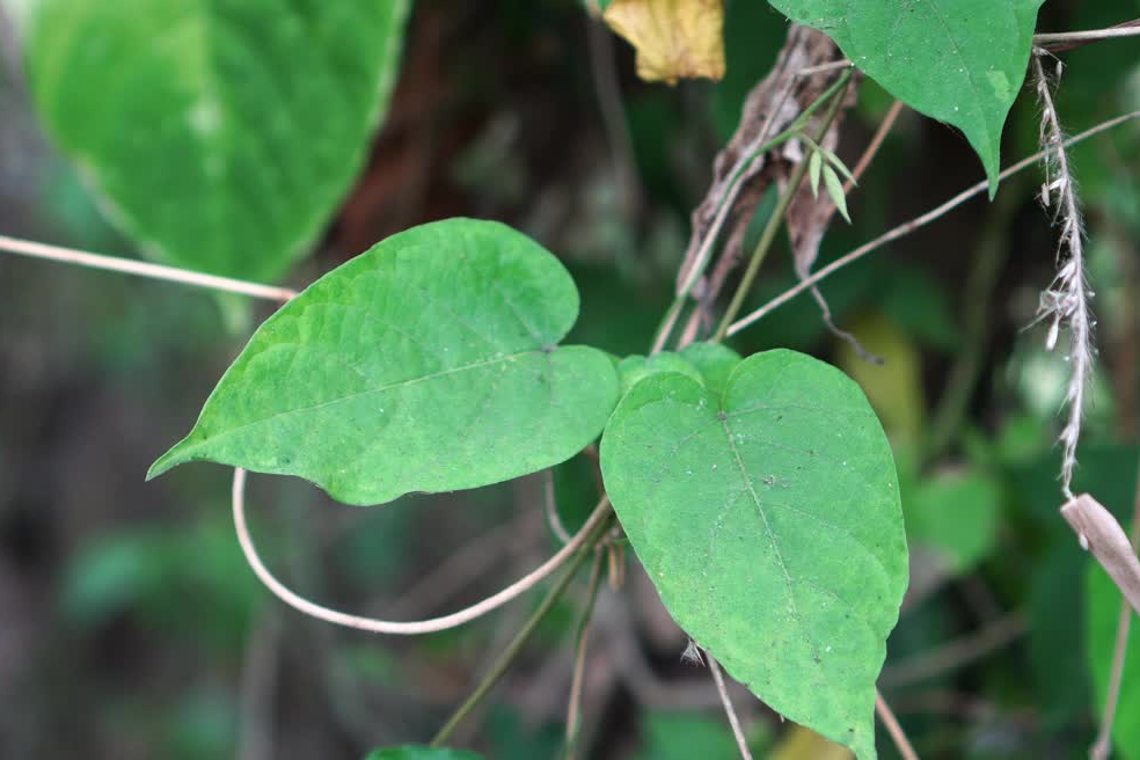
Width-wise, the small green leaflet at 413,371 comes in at 4.0 cm.
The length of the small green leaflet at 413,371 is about 7.4 cm.
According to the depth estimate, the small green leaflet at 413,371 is 21.1 cm from the camera.
